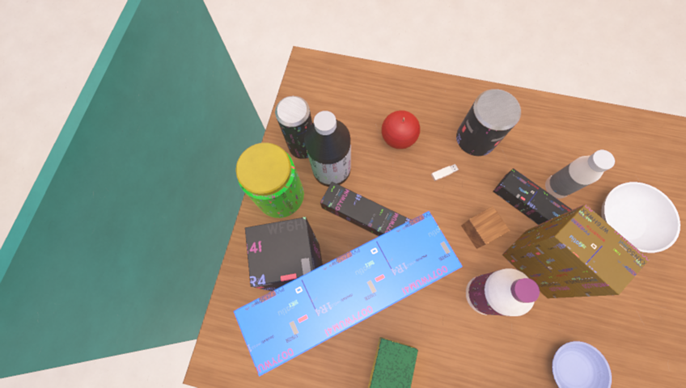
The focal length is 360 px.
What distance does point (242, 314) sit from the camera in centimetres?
30.4

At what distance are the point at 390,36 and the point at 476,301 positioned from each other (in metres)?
1.425

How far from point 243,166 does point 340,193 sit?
0.559 ft

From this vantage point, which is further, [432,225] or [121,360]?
[121,360]

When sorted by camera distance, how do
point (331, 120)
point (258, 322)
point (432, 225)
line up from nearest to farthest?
point (258, 322), point (432, 225), point (331, 120)

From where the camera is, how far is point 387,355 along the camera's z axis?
53.6 centimetres

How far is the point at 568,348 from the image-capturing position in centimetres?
55.9

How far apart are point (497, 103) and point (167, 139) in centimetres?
58.5

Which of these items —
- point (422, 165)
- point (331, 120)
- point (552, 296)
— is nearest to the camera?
point (331, 120)

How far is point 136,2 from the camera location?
0.543 meters

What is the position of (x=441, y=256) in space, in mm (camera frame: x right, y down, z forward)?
(85, 54, 314)

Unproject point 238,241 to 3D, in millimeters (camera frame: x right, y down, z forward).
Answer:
(-181, 82, 631)

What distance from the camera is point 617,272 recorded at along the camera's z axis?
44.0cm

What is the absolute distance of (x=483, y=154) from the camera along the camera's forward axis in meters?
0.659

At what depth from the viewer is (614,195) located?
623mm

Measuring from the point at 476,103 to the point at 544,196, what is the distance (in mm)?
194

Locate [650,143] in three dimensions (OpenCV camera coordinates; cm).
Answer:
(56.4, -9.3, 66.9)

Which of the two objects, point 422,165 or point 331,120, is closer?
point 331,120

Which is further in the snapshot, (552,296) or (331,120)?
(552,296)

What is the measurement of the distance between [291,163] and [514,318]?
1.408 ft

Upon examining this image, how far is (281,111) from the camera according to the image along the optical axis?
55.3 centimetres

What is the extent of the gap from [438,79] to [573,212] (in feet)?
1.196

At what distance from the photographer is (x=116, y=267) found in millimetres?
617
